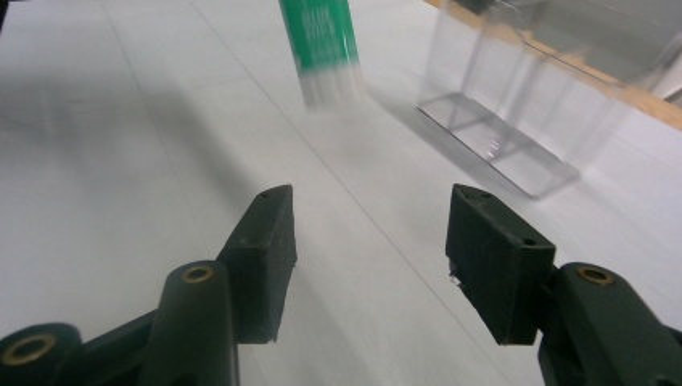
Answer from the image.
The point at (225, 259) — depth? The point at (225, 259) has a depth from the camera of 7.0 cm.
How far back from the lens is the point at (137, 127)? The point at (137, 127) is at a depth of 25.8 cm.
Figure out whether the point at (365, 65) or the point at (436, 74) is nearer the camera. The nearer to the camera, of the point at (436, 74) and the point at (365, 65), is the point at (436, 74).
